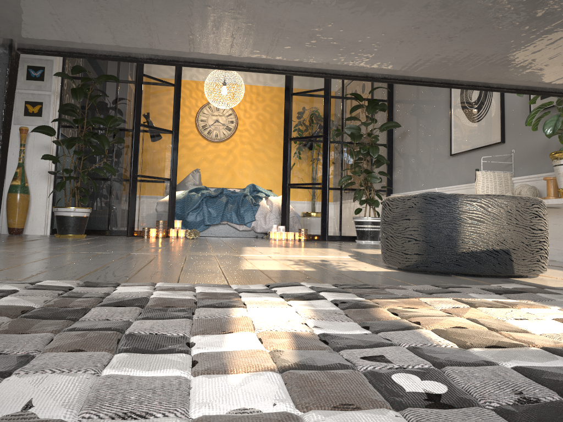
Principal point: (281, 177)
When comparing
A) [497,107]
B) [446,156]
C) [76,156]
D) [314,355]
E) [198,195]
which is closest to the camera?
[314,355]

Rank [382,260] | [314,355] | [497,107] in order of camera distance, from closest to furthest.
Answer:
[314,355] → [382,260] → [497,107]

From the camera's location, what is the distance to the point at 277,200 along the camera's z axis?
6364 mm

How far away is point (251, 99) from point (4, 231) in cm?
464

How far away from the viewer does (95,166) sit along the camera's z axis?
18.1ft

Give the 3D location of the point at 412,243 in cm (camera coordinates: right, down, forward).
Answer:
(55, 28, 206)

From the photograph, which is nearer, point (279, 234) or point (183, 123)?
point (279, 234)

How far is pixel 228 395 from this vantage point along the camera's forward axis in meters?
0.50

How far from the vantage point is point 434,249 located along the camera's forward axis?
1.99m

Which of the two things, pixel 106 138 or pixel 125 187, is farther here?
pixel 125 187

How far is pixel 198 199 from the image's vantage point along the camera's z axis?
6193 millimetres

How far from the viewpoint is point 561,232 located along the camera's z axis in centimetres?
324

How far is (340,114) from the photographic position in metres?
6.08

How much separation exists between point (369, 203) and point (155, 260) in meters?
3.90

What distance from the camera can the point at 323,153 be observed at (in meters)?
5.58

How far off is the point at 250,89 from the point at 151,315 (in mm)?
7952

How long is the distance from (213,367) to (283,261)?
75.6 inches

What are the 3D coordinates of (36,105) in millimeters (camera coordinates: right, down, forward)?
(-2682, -787, 5314)

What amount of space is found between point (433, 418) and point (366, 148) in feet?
16.8

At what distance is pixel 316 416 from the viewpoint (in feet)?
1.48

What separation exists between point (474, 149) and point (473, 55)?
3.80 metres

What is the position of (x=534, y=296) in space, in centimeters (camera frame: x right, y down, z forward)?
(67, 32, 129)

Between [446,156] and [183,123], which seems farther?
[183,123]
